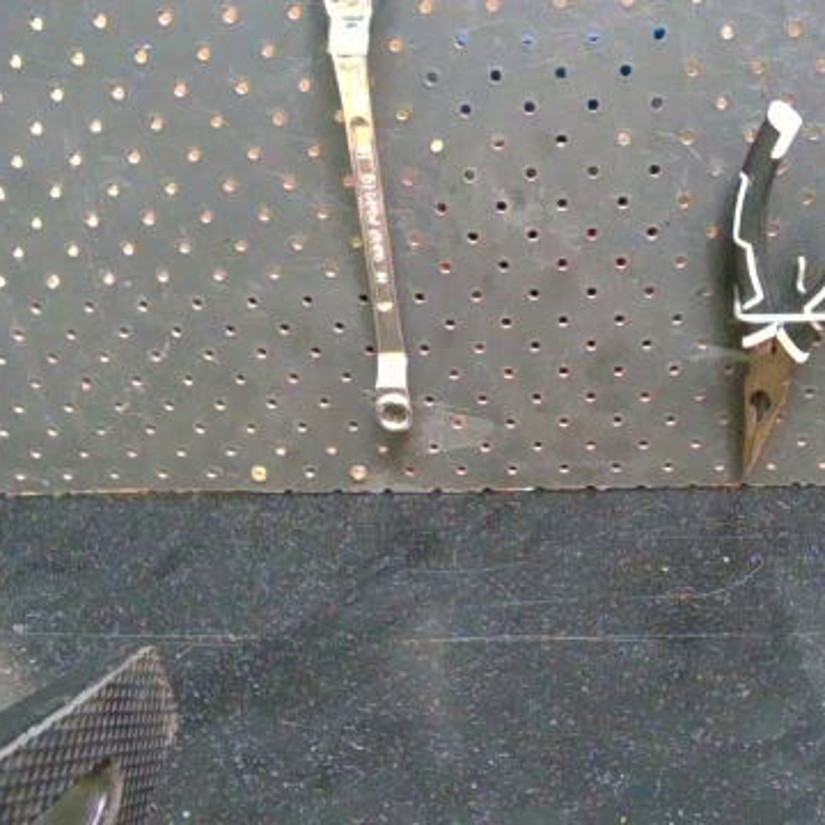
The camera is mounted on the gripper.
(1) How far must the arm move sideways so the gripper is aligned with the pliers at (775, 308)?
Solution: Right by 103 mm.
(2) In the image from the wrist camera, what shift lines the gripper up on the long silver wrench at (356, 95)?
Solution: Left by 72 mm, up by 57 mm.
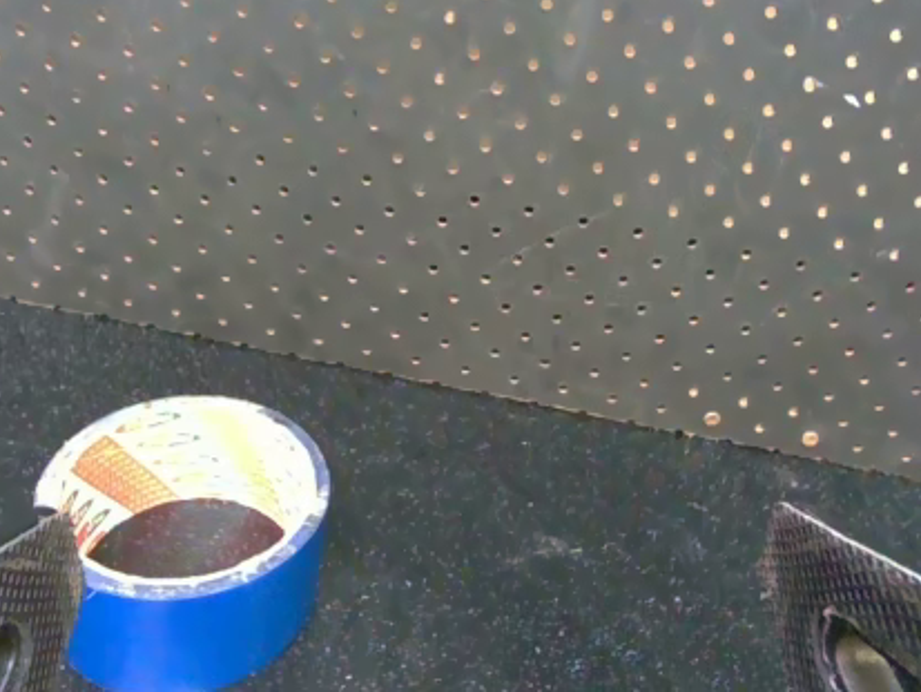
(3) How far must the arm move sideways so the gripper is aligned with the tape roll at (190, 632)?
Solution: Left by 70 mm.
